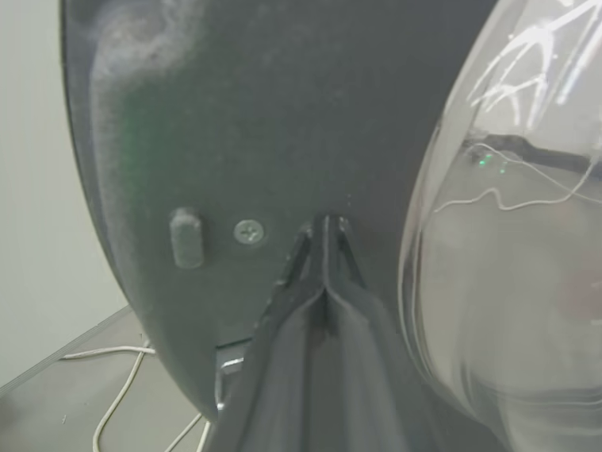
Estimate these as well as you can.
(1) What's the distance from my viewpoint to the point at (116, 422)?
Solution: 28.2 in
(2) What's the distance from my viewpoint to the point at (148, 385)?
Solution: 30.3 in
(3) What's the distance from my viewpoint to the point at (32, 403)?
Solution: 31.1 in
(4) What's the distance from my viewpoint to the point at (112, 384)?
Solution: 31.3 in
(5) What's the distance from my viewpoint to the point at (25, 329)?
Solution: 31.0 in
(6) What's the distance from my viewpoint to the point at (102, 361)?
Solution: 33.3 in
